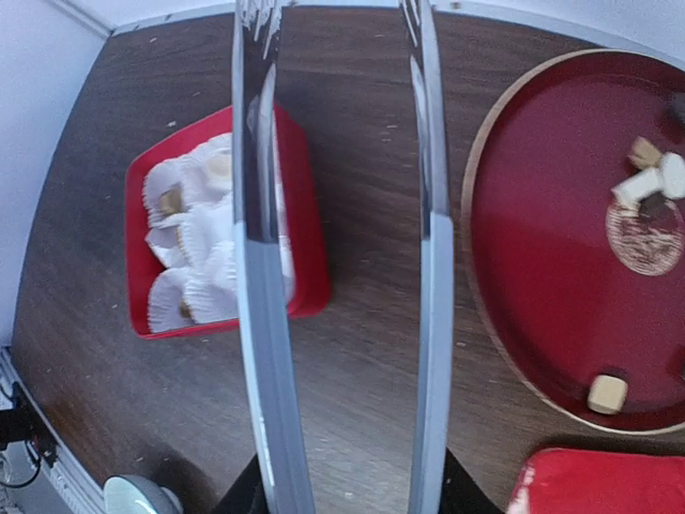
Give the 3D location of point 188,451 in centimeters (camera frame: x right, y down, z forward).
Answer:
(-16.8, 20.8, 32.1)

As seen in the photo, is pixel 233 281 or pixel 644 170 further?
pixel 233 281

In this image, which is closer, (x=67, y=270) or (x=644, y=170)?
(x=644, y=170)

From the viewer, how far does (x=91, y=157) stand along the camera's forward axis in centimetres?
45.7

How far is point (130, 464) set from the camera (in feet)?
1.148

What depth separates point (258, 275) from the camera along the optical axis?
0.206 ft

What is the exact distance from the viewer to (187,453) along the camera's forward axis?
0.321 meters

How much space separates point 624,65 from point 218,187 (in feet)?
1.265

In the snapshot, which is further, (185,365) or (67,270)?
(67,270)

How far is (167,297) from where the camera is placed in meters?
0.339

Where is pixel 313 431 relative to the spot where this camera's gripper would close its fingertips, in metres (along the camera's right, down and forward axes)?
(-0.031, 0.095, 0.190)

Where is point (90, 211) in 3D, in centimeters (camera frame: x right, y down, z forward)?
(-37.3, -6.3, 43.3)

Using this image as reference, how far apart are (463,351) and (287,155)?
0.658ft

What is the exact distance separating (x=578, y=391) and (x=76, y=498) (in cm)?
70.5

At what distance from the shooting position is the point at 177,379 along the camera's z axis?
337 millimetres

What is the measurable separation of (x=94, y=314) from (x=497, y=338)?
0.472 metres

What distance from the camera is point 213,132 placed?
0.317 m

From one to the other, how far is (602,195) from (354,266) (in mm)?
208

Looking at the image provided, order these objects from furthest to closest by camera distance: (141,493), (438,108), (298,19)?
(298,19) → (141,493) → (438,108)

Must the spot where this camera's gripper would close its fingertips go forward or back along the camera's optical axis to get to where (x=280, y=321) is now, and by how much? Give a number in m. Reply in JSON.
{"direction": "back", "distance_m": 0.028}

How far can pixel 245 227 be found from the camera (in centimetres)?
6.1

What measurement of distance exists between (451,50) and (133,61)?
495 millimetres

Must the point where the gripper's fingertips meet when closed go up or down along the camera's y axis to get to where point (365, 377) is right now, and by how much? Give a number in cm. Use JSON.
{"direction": "down", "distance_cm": 4.2}

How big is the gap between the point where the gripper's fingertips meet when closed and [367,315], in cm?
19.1

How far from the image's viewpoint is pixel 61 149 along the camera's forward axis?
1.670ft

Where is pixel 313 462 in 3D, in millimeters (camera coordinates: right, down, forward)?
(-30, 178, 277)

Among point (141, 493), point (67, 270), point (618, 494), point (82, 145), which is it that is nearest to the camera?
point (618, 494)
